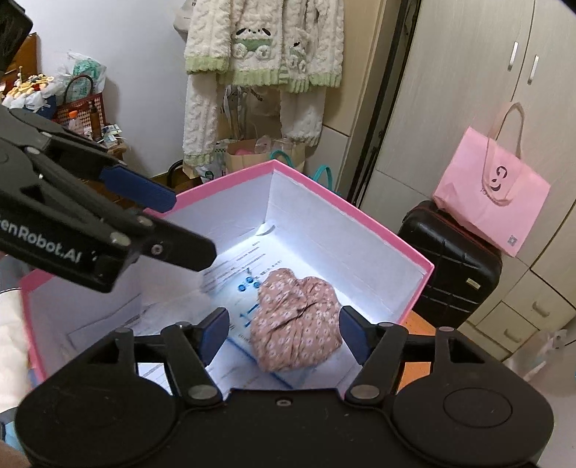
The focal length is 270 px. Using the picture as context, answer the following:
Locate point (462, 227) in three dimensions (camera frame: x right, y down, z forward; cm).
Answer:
(53.6, -2.9, 72.3)

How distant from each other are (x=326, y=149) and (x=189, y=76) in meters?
0.672

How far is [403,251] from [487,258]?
0.631 m

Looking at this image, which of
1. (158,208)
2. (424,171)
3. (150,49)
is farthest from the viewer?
(150,49)

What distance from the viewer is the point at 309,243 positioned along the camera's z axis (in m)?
0.321

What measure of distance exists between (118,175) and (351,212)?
0.204m

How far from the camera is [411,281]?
0.781ft

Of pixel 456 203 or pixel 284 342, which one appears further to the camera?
pixel 456 203

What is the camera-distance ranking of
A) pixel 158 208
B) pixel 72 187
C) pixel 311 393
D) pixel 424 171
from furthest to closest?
pixel 424 171
pixel 158 208
pixel 72 187
pixel 311 393

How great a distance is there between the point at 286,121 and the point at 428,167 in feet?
1.958

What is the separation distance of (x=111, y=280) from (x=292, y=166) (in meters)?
1.057

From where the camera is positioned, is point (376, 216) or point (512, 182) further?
point (376, 216)

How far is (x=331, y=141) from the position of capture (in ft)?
3.756

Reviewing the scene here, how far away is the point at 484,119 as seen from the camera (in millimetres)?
624

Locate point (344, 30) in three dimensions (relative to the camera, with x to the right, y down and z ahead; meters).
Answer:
(0.217, -0.778, 0.821)

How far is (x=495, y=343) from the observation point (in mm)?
886

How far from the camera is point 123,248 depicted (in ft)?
0.231

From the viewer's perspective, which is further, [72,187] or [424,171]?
[424,171]

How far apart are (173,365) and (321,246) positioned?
25.6cm

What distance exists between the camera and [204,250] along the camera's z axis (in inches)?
5.18

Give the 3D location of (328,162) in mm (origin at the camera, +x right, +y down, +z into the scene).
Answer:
(181, -321, 1200)

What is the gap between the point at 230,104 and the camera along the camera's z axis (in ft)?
4.245

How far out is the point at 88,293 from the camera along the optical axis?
0.193 m
